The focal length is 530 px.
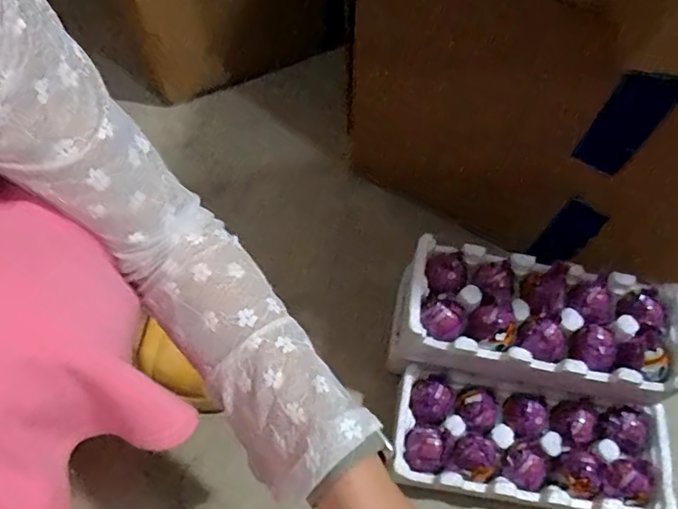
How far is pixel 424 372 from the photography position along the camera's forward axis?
597 mm

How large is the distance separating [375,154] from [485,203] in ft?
0.568

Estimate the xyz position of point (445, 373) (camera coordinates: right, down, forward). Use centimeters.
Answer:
(11.9, 13.4, 59.0)

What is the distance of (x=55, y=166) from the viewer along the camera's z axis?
0.282 m

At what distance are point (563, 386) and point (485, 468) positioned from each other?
0.121 metres

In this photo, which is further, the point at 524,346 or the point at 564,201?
the point at 564,201

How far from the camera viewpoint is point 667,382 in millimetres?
510

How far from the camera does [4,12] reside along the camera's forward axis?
237 mm

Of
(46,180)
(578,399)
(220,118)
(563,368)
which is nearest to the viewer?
(46,180)

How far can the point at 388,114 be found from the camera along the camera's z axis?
0.731 m

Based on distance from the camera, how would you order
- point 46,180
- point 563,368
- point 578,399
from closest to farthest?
point 46,180, point 563,368, point 578,399

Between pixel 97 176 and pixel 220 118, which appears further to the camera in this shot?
pixel 220 118

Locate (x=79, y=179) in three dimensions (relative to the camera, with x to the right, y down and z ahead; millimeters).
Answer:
(-138, -40, 291)

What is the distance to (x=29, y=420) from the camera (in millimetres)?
272

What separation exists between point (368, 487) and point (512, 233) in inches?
20.45

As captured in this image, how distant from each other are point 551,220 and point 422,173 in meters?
0.188

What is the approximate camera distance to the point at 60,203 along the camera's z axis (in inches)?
11.91

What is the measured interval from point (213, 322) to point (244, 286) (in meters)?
0.030

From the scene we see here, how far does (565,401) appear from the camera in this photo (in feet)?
1.911

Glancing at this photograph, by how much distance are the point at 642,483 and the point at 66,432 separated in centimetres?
53.3

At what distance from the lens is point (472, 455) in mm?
542

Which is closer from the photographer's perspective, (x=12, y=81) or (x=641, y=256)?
(x=12, y=81)

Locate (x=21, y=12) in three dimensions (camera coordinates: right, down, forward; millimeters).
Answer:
(-141, -108, 245)
